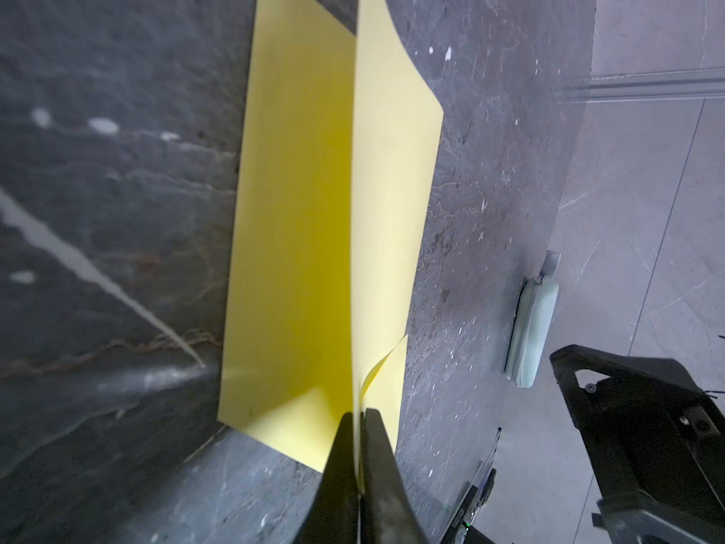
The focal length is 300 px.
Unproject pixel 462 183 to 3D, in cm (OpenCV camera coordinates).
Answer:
(5.9, -4.9, 17.7)

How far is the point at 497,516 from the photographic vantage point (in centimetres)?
74.0

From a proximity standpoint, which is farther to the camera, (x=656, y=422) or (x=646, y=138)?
(x=646, y=138)

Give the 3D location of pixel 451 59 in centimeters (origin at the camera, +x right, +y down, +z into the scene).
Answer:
(3.9, -8.8, 13.1)

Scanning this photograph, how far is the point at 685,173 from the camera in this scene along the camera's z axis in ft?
1.855

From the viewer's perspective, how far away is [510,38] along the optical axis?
0.597 ft

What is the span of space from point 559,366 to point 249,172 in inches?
7.33

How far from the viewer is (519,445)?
0.713 metres

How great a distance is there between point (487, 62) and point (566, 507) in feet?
2.765

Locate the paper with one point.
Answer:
[302, 236]

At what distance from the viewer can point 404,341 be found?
0.164m

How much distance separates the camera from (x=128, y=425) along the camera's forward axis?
64mm

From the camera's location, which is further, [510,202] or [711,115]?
[711,115]

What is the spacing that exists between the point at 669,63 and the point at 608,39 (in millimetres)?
133

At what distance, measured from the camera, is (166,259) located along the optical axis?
2.41 inches

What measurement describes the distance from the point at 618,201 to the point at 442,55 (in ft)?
2.290

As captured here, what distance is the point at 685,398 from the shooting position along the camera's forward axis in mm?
175

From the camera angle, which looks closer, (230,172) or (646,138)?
(230,172)
